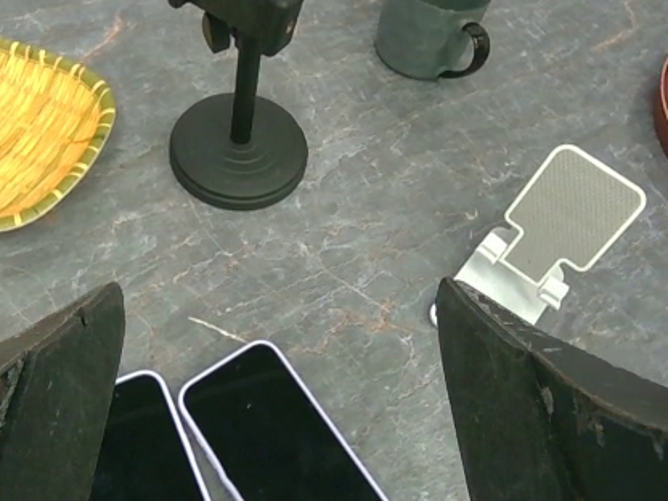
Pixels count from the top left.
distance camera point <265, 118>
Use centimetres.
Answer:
Maybe 51cm.
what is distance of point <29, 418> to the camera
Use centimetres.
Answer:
Looks like 9cm.
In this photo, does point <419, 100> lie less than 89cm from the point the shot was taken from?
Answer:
yes
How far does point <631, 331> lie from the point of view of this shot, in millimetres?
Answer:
It's 498mm away.
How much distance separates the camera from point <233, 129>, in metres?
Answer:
Depth: 0.48m.
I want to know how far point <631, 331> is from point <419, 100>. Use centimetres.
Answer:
Roughly 26cm.
